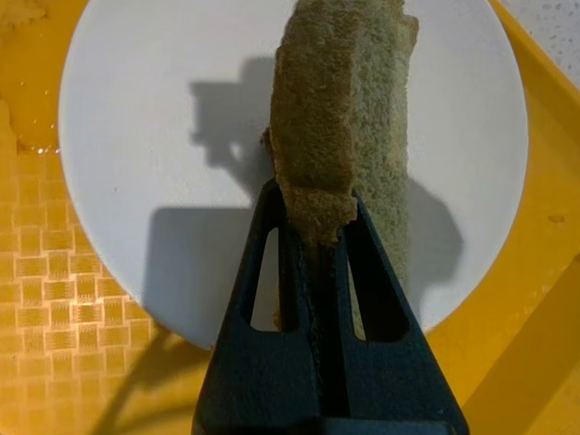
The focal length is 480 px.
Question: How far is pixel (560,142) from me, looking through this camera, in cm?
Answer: Relative to the camera, pixel (560,142) sits at a depth of 24.4 cm.

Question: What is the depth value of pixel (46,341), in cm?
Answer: The distance between the lens and pixel (46,341) is 19.0 cm.

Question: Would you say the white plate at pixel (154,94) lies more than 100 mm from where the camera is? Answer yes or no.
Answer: yes

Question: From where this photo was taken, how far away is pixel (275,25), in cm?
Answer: Relative to the camera, pixel (275,25) sits at a depth of 19.7 cm.

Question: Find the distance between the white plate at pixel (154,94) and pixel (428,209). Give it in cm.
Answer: Measured point to point, the white plate at pixel (154,94) and pixel (428,209) are 12.4 cm apart.

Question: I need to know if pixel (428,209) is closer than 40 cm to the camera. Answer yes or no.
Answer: yes

